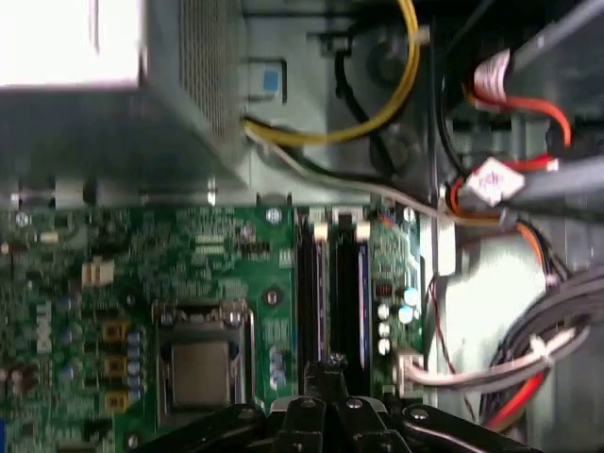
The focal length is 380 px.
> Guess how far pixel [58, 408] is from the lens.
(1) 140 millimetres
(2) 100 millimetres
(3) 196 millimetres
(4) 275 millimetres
(3)
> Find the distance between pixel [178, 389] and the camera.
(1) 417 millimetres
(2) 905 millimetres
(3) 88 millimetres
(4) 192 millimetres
(4)
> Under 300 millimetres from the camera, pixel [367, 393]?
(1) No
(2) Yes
(2)
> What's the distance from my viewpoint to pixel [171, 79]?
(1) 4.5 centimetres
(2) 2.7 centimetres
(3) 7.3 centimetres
(3)
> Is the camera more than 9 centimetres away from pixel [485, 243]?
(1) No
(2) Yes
(2)
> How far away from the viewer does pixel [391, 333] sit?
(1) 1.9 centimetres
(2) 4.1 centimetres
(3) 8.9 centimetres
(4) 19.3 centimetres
(4)
